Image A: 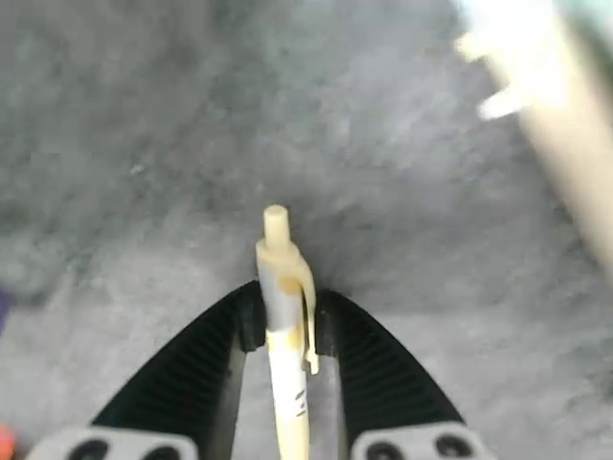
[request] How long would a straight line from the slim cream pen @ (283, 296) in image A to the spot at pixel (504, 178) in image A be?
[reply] approx 59mm
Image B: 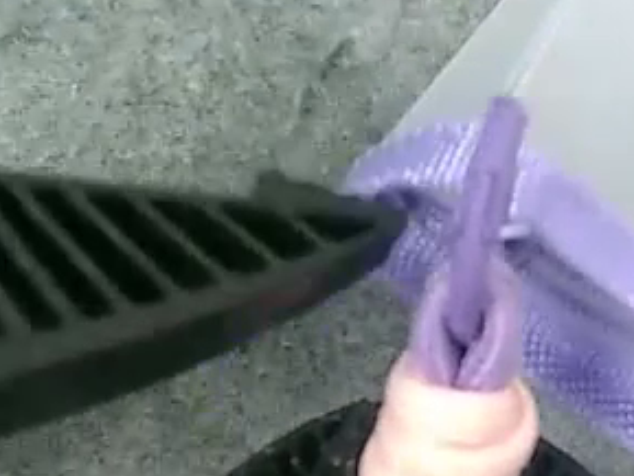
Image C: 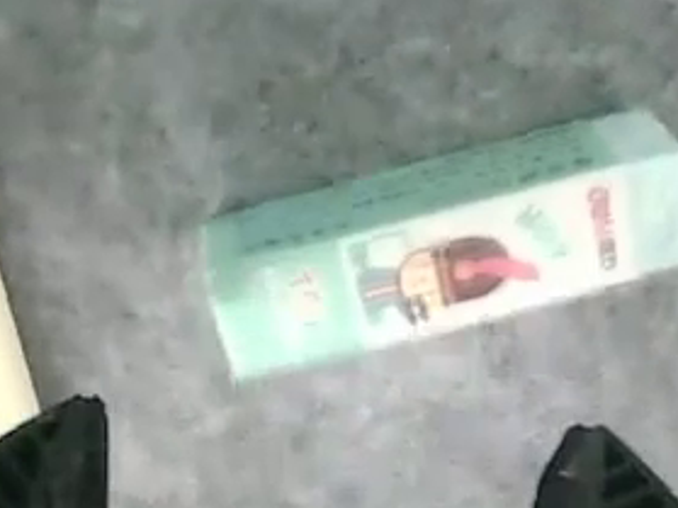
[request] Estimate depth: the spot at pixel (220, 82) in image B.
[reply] 262mm, roughly.
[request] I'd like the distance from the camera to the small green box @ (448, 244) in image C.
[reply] I'd estimate 141mm.
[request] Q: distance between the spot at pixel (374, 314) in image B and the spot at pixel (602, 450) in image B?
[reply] Around 67mm, point to point.
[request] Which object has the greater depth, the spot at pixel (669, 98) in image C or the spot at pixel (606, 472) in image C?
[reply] Looks like the spot at pixel (669, 98) in image C.
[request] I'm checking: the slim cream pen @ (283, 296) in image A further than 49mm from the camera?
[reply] Yep.
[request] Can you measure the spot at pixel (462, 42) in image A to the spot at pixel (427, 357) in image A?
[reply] ~89mm
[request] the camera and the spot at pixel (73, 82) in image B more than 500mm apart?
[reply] Nope.
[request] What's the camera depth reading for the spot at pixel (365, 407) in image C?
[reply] The spot at pixel (365, 407) in image C sits about 163mm away.
